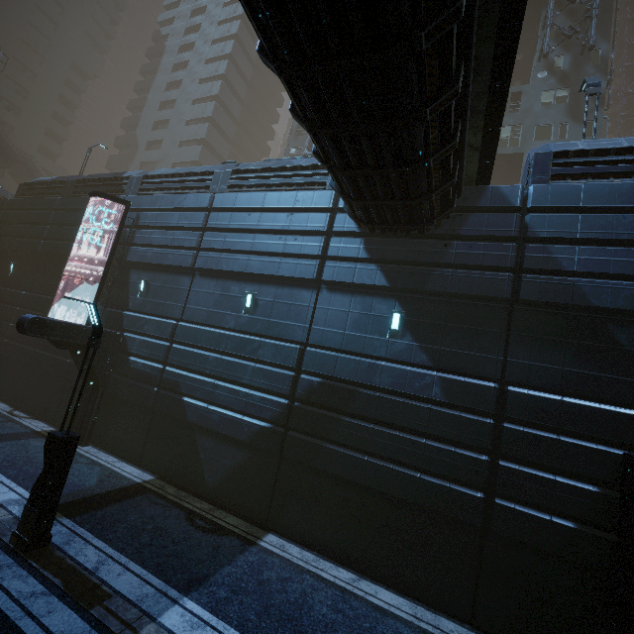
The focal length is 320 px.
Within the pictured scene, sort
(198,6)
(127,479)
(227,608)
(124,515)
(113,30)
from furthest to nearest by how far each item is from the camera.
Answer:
(113,30) → (198,6) → (127,479) → (124,515) → (227,608)

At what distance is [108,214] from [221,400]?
12.5 metres

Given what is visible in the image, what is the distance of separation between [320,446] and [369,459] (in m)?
1.57

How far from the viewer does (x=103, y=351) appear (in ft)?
44.3

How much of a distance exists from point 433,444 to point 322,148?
8.32 metres

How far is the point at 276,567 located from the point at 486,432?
6.59 m

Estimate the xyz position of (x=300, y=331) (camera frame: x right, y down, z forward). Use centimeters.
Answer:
(-58, 51, 1129)

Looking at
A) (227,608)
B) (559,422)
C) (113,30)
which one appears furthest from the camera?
(113,30)

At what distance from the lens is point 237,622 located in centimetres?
641

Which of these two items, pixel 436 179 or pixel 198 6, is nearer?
pixel 436 179

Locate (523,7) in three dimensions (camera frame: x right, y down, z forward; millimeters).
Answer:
(3581, -5367, 5496)

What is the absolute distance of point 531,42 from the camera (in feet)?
97.5

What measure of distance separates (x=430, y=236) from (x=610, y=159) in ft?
17.4

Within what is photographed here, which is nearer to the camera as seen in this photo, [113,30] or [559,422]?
[559,422]

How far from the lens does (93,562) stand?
7168 millimetres

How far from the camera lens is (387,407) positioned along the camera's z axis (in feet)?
30.9

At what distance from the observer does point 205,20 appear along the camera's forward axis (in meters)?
42.8

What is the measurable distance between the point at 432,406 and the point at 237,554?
21.9ft

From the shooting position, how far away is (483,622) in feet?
25.2

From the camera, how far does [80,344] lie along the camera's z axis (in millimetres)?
12828

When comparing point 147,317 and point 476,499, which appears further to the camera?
point 147,317

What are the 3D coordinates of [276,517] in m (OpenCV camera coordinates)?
(-1.28, 6.39, 10.09)

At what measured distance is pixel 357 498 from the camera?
935 centimetres
